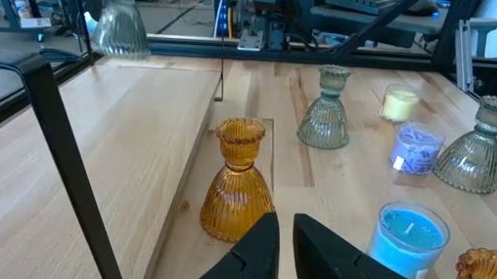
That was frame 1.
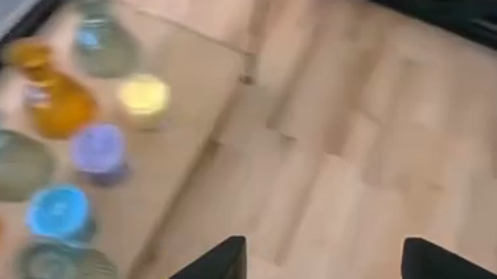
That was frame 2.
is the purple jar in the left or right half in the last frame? Left.
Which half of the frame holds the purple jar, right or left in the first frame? Right.
